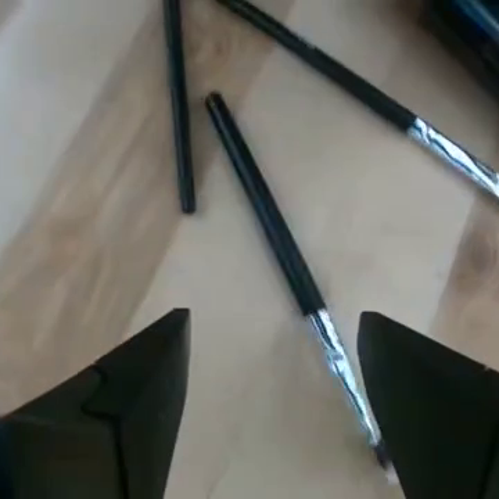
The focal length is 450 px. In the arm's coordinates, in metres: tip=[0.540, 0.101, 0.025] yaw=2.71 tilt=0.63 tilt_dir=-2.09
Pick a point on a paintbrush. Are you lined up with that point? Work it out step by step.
Paintbrush: at (300, 280)
Spot straight below the gripper: (260, 338)
Offset right in the image: about 0.013 m
Offset up in the image: about 0.018 m
Image right, in the arm's axes = (cos(yaw), sin(yaw)) = (cos(2.71), sin(2.71)) = (-0.908, 0.418)
Image up, in the arm's axes = (-sin(yaw), cos(yaw)) = (-0.418, -0.908)
Move = offset right * image right + offset up * image up = 0.013 * (-0.908, 0.418) + 0.018 * (-0.418, -0.908) = (-0.019, -0.011) m
New position = tip + move = (0.540, 0.101) + (-0.019, -0.011) = (0.521, 0.090) m
Distance to move = sqrt((-0.019)^2 + (-0.011)^2) = 0.022 m
Lined up (within 0.02 m)? 0.022 >= 0.02, so no
